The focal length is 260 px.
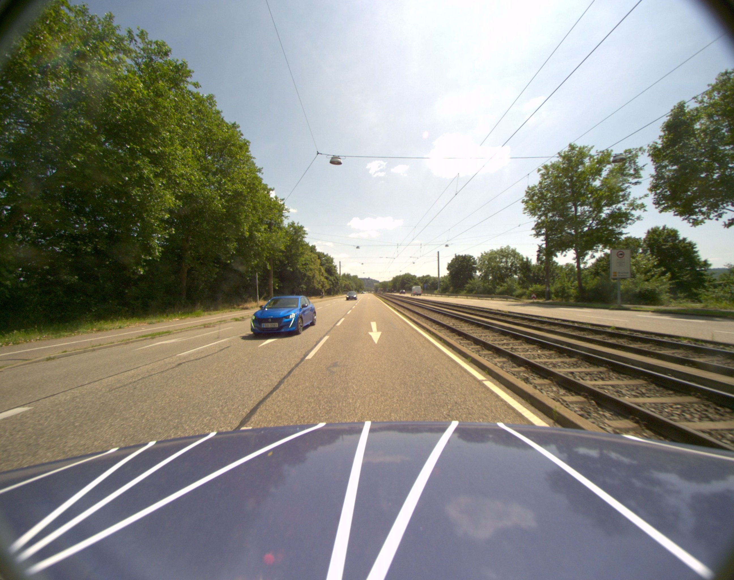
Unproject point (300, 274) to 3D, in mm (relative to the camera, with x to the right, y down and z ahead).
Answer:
(-10650, -2874, 40397)

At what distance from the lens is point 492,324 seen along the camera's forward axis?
11.0m

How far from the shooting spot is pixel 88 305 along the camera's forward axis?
48.8 feet

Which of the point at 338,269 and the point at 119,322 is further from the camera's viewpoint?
the point at 338,269

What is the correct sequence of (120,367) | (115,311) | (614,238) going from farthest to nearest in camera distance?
(614,238) > (115,311) > (120,367)

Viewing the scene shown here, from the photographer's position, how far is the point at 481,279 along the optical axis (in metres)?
53.6

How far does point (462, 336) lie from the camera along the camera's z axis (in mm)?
8499

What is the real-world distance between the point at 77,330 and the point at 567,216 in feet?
127

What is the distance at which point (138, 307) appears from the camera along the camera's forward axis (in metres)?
17.1

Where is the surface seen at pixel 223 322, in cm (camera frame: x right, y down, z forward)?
(-834, 170, 1477)

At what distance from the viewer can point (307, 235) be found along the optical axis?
120 feet

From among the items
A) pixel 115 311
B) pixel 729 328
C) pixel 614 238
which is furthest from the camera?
pixel 614 238

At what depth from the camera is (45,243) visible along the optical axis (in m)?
14.0

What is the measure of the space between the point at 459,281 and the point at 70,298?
216 feet

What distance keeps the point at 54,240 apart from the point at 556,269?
5678 cm

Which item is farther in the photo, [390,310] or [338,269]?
[338,269]

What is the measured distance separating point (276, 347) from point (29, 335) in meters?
11.1

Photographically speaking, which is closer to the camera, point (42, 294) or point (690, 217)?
point (42, 294)

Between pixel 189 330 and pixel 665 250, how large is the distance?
6156 cm

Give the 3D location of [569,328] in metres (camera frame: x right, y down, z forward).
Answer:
(7.62, 1.33, 9.77)

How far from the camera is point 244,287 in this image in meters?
30.9

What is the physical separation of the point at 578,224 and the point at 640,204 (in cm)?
929

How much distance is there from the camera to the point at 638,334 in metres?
8.14
